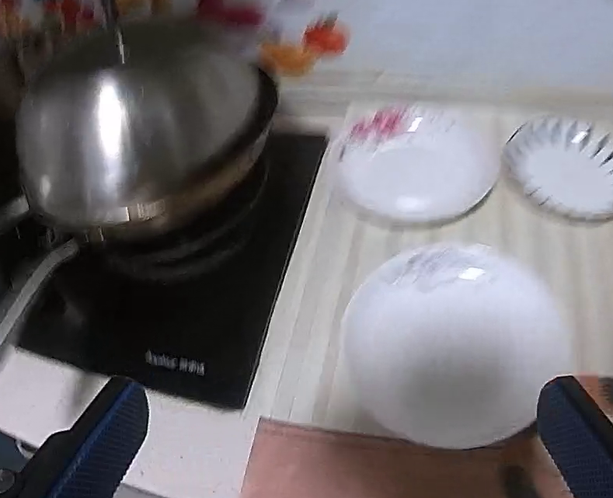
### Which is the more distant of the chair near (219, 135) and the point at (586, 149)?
I don't see any chair in this image.

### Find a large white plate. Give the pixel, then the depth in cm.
(454, 343), 43 cm

